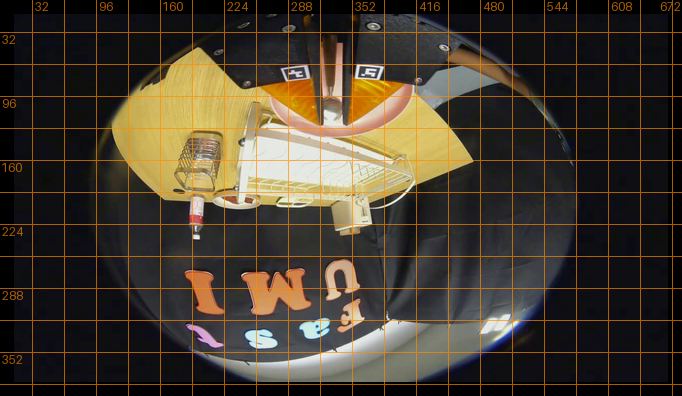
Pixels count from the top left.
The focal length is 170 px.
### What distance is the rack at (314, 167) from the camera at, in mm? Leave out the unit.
421

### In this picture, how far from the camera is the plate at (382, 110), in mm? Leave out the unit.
218

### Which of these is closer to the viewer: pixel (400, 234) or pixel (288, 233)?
pixel (288, 233)

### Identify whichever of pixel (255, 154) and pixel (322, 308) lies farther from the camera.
pixel (322, 308)

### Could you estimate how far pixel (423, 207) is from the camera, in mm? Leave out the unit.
1019

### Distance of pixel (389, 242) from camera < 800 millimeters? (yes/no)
no

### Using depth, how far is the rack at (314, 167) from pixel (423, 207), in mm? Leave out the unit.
903

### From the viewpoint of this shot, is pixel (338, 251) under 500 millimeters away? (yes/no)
no

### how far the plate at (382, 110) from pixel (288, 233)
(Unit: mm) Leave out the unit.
817

